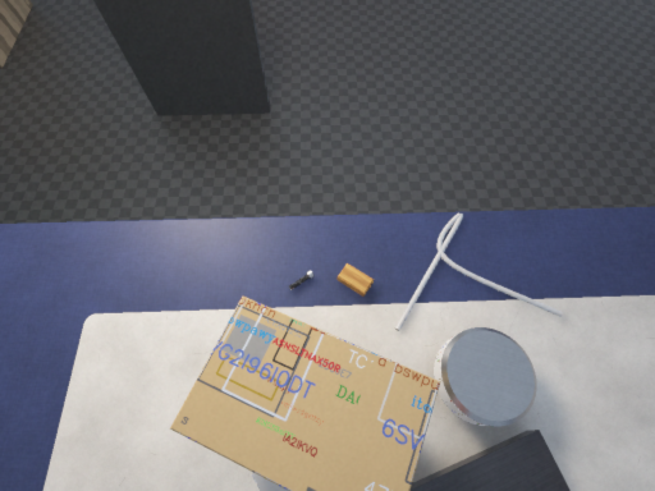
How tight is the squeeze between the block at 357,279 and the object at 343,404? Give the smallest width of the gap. 8.5 centimetres
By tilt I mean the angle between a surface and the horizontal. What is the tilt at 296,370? 0 degrees
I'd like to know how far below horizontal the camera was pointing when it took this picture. 65 degrees
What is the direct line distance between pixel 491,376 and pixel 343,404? 20.3 centimetres
